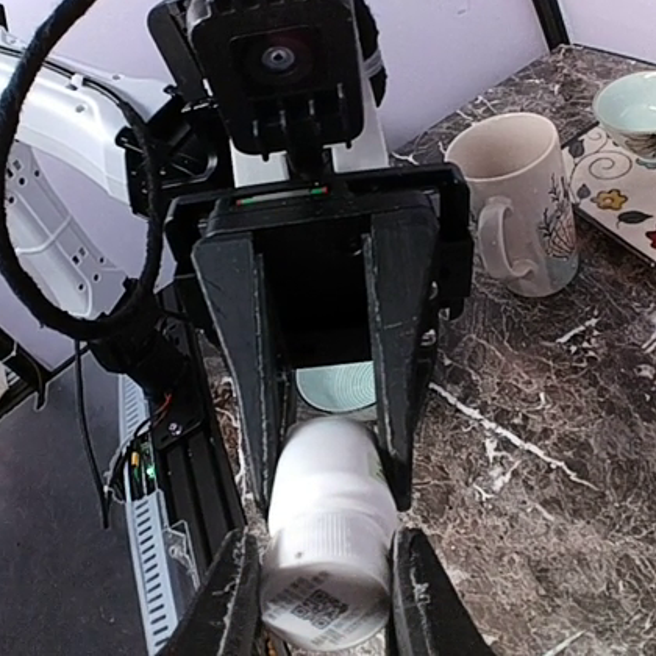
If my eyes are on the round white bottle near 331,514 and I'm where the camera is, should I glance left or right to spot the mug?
right
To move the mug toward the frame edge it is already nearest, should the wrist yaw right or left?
left
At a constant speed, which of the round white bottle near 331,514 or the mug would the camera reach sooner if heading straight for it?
the round white bottle
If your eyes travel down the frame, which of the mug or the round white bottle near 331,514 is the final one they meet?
the round white bottle
